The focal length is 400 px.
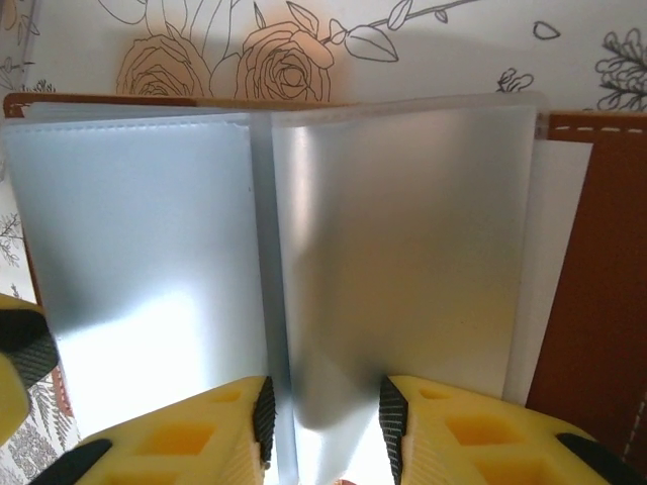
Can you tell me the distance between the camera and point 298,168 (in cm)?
7.3

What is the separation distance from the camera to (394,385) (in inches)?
3.31

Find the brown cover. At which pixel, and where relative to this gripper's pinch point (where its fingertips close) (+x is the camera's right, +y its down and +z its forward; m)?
(596, 304), offset (0.045, -0.025, -0.026)

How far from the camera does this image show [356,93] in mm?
82

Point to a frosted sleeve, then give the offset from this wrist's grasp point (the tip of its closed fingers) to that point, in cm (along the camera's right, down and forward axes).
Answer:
(394,254), offset (1.2, -3.3, -1.8)

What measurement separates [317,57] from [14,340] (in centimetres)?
9.3

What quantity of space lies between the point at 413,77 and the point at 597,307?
53 millimetres

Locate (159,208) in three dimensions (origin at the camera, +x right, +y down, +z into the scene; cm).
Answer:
(-3.5, -0.7, 8.1)

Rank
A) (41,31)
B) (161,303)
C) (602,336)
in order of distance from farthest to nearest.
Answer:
(41,31)
(161,303)
(602,336)

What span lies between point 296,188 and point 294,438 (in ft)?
0.210

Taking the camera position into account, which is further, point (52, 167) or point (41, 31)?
point (41, 31)

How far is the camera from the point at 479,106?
0.217ft

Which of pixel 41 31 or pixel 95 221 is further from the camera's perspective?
pixel 41 31

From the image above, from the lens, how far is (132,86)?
0.370 feet

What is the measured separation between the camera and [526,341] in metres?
0.074

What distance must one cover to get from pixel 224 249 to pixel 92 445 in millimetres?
40

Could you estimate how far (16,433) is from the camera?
0.234 m

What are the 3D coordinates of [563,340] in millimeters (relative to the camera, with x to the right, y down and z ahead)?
(43, 18, 71)

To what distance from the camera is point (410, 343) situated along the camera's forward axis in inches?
3.17
